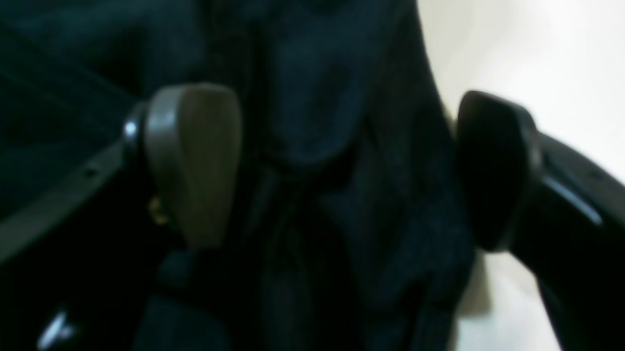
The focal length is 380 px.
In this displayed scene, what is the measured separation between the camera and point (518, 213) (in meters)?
0.074

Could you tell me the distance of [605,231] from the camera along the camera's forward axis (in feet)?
0.185

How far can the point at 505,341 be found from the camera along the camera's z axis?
0.373 ft

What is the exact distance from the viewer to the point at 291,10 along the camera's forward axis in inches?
4.60

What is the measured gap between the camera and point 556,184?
0.065 meters

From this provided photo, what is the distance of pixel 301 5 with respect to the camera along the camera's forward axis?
0.382 ft

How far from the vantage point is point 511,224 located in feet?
0.250

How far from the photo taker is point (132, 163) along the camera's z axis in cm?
7.4

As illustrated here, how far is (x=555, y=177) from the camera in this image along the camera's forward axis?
0.065 m
